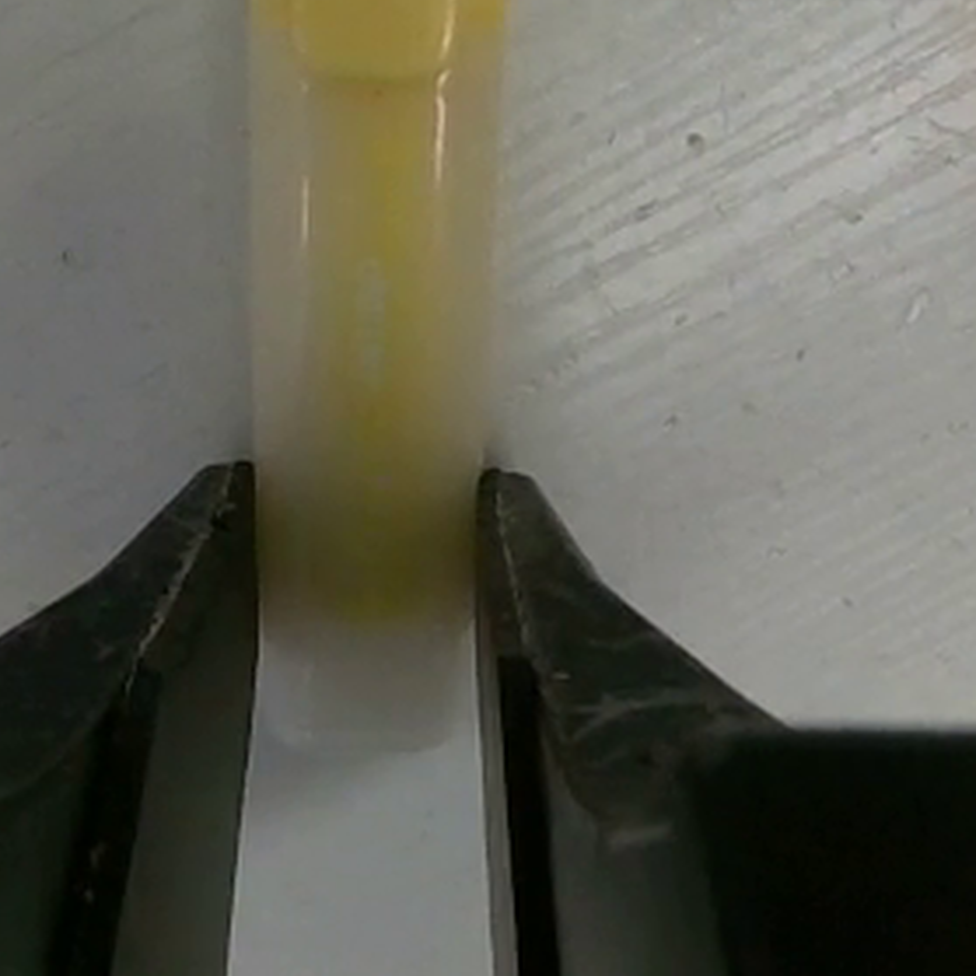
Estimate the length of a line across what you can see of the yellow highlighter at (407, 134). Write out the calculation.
True size ≈ 2.3 cm
Edges: (252, 131), (493, 136)
Apparent size = sqrt((493 - 252)^2 + (136 - 131)^2) = 241 px
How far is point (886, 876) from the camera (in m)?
0.032
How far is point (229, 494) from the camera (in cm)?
13.5
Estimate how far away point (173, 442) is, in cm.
14.8
